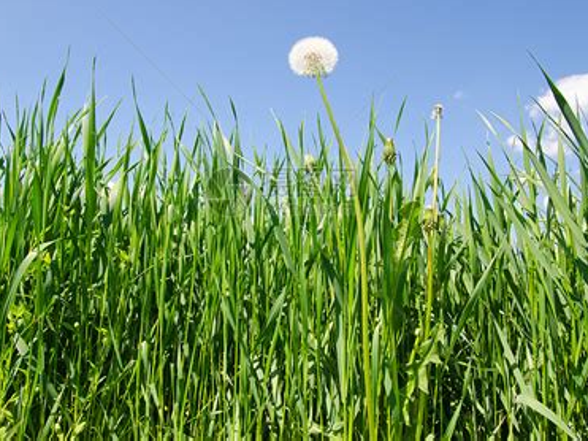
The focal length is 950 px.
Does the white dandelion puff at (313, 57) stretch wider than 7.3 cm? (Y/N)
N
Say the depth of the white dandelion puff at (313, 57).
87.1 cm
